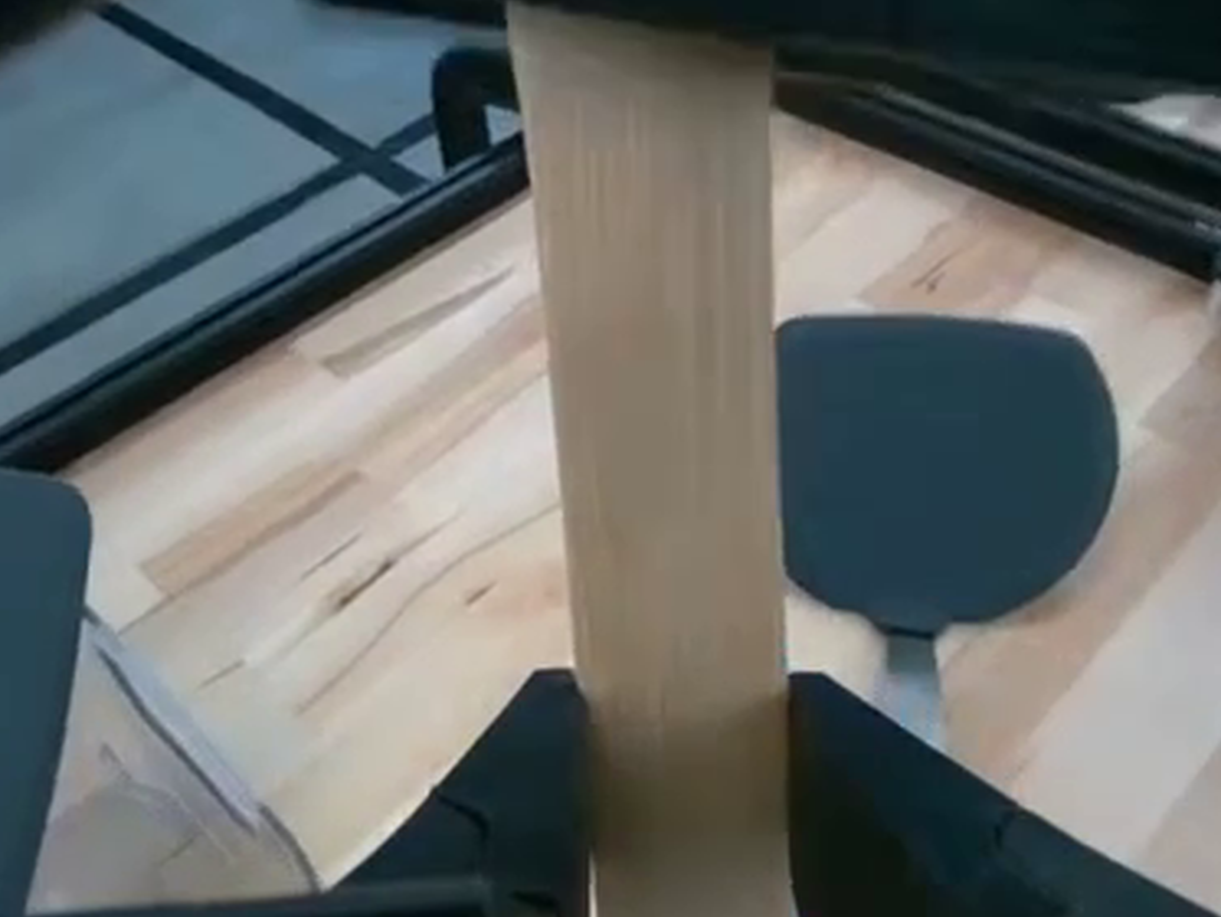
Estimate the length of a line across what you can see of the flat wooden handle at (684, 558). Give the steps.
Real size ≈ 1.9 cm
Endpoints: (567, 562), (779, 556)
Size in pixels = √((779 − 567)² + (562 − 556)²) = 212 px
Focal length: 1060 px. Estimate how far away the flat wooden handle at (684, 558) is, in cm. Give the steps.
Distance = focal length × real size / size in pixels = 1060 × 1.9 / 212 = 9.5 cm
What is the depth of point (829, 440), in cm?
37.2
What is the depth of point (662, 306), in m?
0.09
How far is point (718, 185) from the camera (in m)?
0.09
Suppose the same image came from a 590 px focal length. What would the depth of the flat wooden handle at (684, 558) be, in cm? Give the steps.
Distance = focal length × real size / size in pixels = 590 × 1.9 / 212 = 5.3 cm
